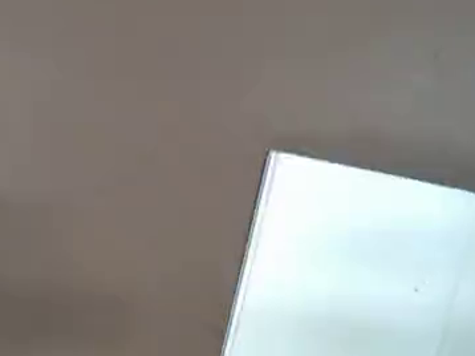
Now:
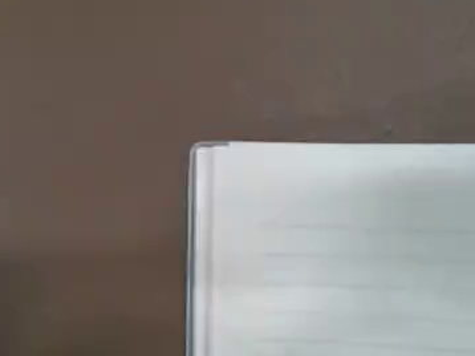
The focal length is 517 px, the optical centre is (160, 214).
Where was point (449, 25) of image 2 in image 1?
[388, 123]
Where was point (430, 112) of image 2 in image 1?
[371, 158]
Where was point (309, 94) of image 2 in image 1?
[323, 141]
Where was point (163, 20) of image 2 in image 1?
[268, 96]
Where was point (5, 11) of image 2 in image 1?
[201, 78]
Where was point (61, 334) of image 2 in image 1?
[197, 221]
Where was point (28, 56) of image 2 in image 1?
[207, 100]
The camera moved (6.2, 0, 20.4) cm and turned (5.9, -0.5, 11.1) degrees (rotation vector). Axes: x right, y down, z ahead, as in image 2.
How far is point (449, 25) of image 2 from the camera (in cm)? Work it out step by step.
Same point in image 1: (388, 123)
Lens distortion: small
Without the rotation = (388, 123) rotated by (-5.9, 0.5, -11.1) degrees = (373, 135)
Parallax in y = 135 - 25 = 110 px
Pixels from centre = 135 - 214 = -79 px
Depth = (focal length * move down - pixels from centre * move ahead) / parallax = (517 * 0 - (-79) * 20.4) / 110 = (0 - (-1611.6)) / 110 = 1611.6 / 110 = 14.7 cm
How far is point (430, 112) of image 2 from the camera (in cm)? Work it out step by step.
Same point in image 1: (371, 158)
Lens distortion: small
Without the rotation = (371, 158) rotated by (-5.9, 0.5, -11.1) degrees = (365, 171)
Parallax in x = 365 - 430 = -65 px
Pixels from centre = 365 - 160 = 205 px
Depth = (focal length * move right - pixels from centre * move ahead) / parallax = (517 * 6.2 - 205 * 20.4) / (-65) = (3205.4 - 4182) / (-65) = -976.6 / (-65) = 15.0 cm
